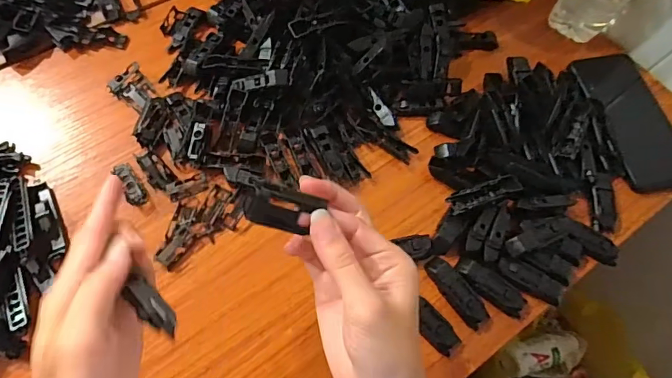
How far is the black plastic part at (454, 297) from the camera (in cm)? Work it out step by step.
Edge pixels: (429, 259), (484, 324)
Physical size ≈ 7.5 cm
Size in pixels = √((484 - 429)² + (324 - 259)²) = 85 px
Focal length ≈ 460 px
Depth = focal length · physical size / size in pixels = 460 · 7.5 / 85 = 40.6 cm
